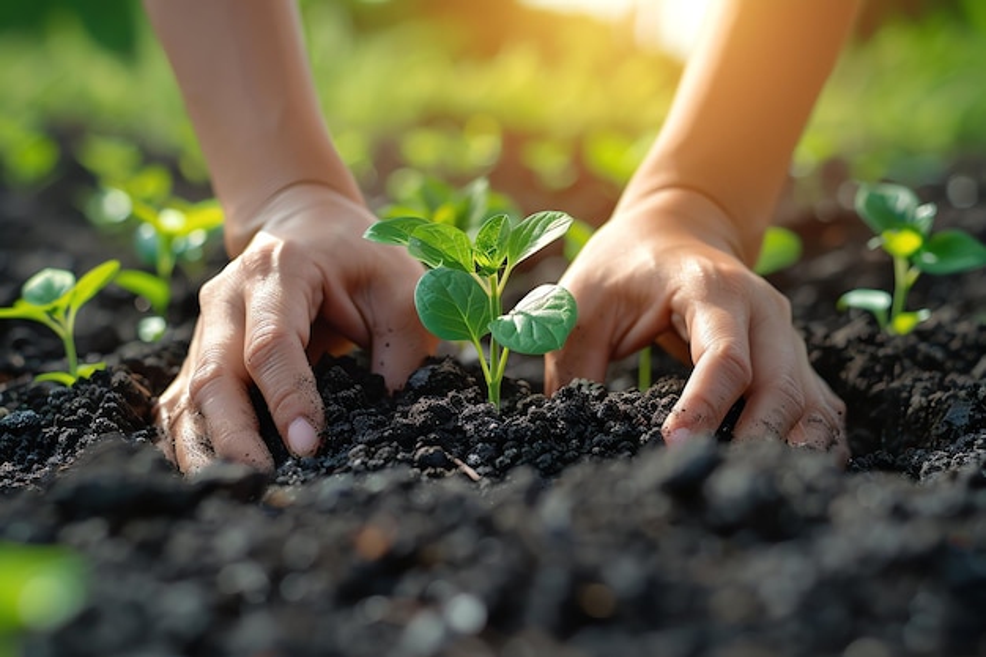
Can the hand, opened 40 mm, get around the small sprout at x=484, y=285? (Y/N) -> N
